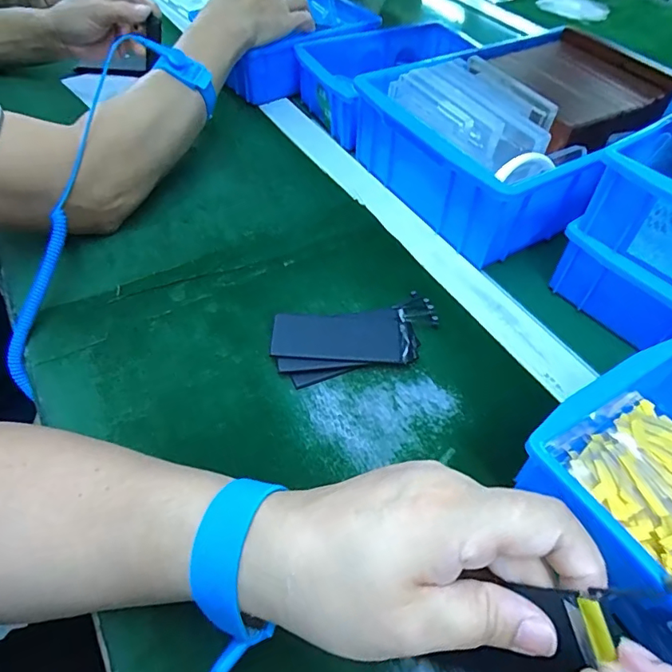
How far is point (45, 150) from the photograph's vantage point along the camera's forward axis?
1.123 ft

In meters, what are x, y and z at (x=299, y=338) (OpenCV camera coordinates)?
(-0.025, 0.002, 0.337)

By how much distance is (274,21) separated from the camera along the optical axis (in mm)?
506

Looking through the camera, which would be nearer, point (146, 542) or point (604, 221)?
point (146, 542)

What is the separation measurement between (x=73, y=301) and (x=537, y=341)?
0.350 meters

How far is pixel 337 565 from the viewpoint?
15.9cm

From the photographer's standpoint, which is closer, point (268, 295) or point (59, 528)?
point (59, 528)

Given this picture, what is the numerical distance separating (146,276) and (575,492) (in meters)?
0.323

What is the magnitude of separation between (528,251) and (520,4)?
647 mm

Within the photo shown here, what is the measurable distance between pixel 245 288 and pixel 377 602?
272 millimetres

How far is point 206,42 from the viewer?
0.462 m

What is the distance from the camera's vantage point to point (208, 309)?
36.7 cm

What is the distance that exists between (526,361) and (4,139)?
39.1 centimetres

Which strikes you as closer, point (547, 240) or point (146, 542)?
point (146, 542)

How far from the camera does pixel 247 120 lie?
0.550 meters

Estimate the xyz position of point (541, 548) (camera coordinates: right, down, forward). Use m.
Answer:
(0.067, 0.069, 0.161)

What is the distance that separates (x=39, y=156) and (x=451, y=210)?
313mm

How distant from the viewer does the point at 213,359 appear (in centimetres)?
33.7

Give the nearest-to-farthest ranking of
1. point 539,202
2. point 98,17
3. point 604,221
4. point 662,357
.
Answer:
point 662,357
point 604,221
point 539,202
point 98,17

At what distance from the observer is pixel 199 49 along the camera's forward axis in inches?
18.28

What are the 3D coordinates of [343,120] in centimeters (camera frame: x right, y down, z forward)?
(0.8, -22.3, 50.3)

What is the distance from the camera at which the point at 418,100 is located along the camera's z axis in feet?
1.462

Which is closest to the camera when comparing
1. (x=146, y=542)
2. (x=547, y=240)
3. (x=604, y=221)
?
(x=146, y=542)
